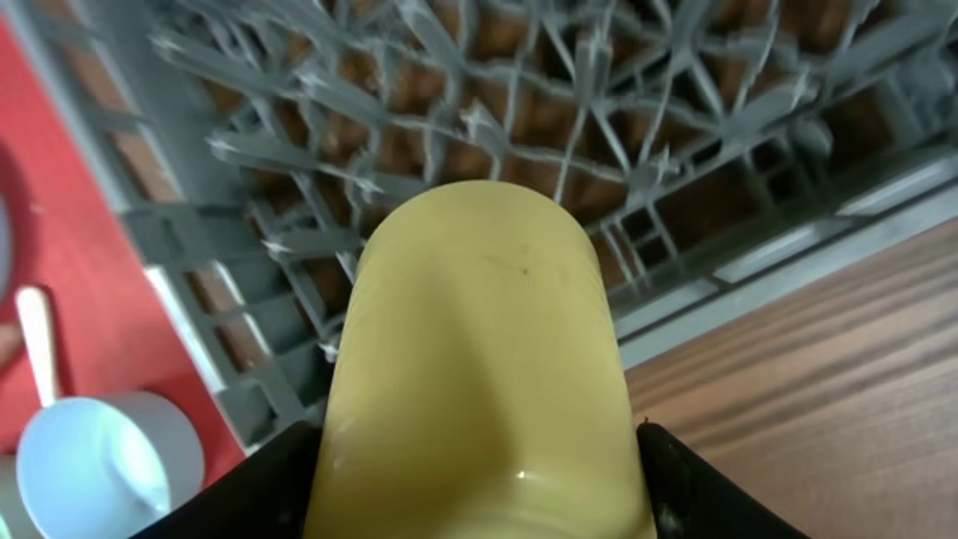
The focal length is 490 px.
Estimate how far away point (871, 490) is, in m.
0.261
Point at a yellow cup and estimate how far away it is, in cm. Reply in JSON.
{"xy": [481, 448], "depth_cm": 7.2}
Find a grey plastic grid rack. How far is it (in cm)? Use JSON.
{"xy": [734, 134], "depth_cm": 22.9}
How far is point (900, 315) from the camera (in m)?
0.251
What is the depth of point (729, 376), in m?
0.272
